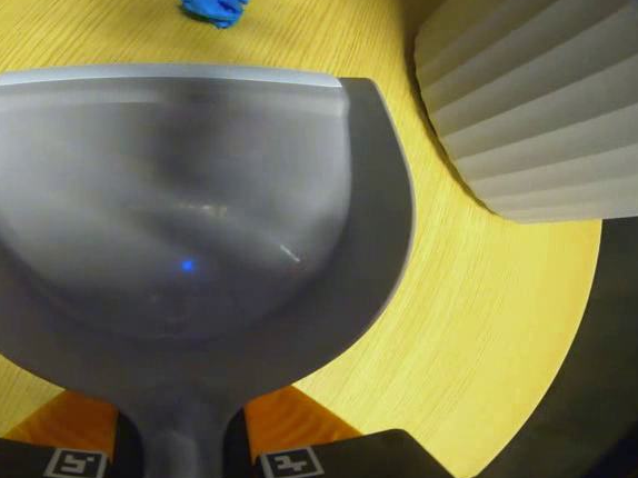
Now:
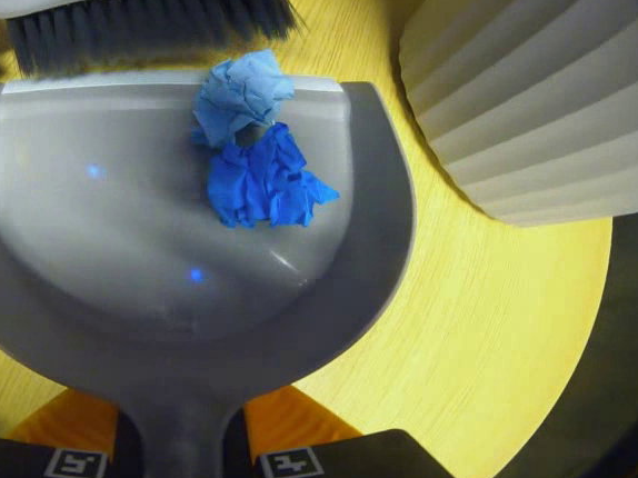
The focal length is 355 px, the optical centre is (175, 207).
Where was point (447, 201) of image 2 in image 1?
[453, 196]
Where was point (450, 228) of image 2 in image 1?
[454, 222]
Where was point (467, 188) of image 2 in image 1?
[473, 184]
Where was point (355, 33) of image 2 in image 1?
[373, 30]
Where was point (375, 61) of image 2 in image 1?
[391, 58]
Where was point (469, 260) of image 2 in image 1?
[470, 255]
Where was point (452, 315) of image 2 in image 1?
[453, 306]
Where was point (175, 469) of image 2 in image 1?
on the gripper
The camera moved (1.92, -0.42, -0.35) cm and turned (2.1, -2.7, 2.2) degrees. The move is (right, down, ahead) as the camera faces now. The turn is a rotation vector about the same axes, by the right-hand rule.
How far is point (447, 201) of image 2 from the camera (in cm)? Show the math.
Match in image 1: (453, 196)
Lens distortion: too large to triangulate
Depth ≈ 18.3 cm
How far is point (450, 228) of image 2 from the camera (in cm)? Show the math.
Match in image 1: (454, 222)
Lens distortion: too large to triangulate
Depth ≈ 18.0 cm
